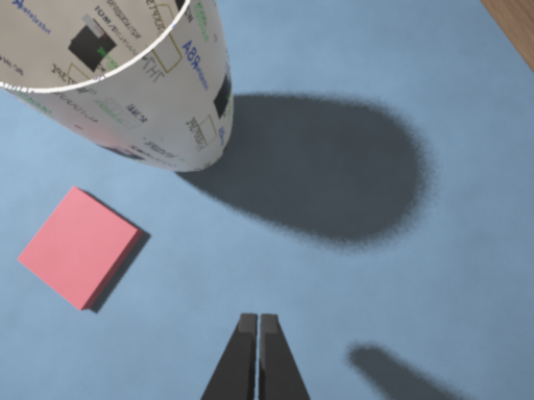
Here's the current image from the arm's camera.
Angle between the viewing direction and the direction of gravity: 16 deg
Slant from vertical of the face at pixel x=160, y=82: 0 deg
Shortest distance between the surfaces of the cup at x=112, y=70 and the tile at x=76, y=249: 4.2 cm
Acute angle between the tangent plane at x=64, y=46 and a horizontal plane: 86 deg
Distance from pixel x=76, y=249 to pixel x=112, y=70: 11.6 cm
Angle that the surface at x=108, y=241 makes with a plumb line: 90 deg
